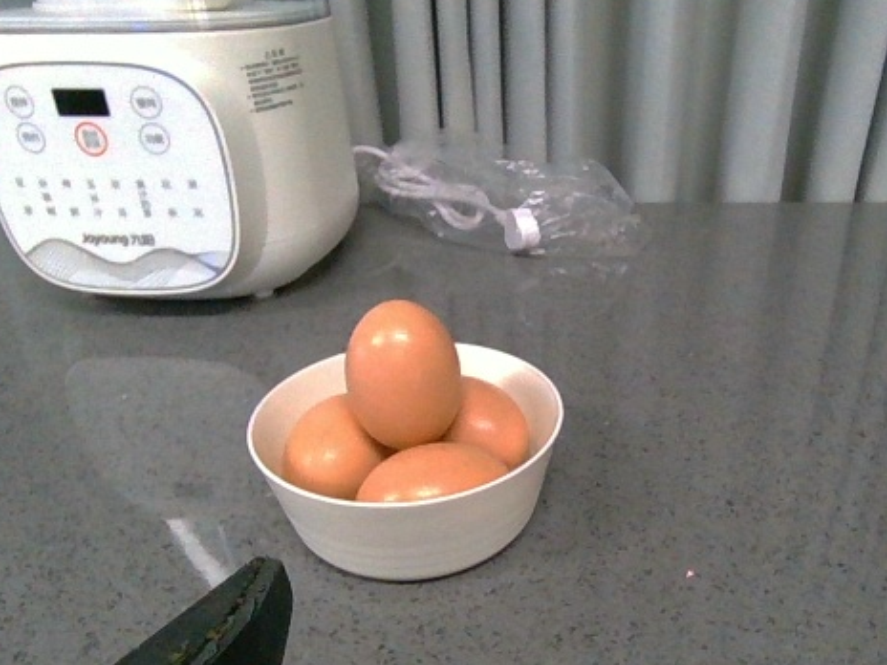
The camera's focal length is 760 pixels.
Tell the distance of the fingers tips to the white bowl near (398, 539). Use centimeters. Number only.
15.6

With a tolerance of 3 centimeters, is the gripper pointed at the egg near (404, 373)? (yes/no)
No.

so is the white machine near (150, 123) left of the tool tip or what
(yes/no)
Yes.

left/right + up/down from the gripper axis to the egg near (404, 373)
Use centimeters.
4.9 to the left; 5.1 down

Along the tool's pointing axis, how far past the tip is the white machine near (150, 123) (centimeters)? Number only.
34.9

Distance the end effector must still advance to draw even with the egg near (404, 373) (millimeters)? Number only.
157

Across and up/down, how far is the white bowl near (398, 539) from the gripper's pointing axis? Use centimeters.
4.9 to the left; 9.1 down

